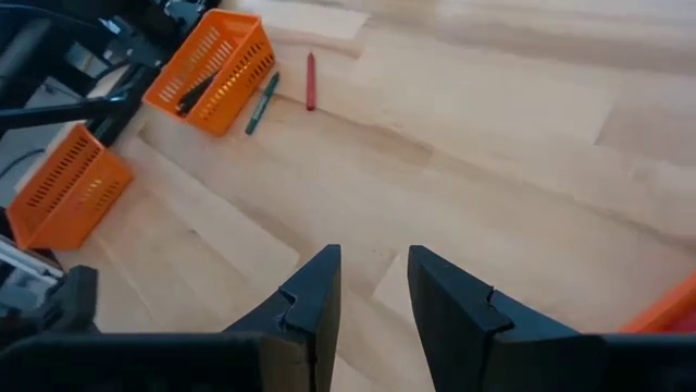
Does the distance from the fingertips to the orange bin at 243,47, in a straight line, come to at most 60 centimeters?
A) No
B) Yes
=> B
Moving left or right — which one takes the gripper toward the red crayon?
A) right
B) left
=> B
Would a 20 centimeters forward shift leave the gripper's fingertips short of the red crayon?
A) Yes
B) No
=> A
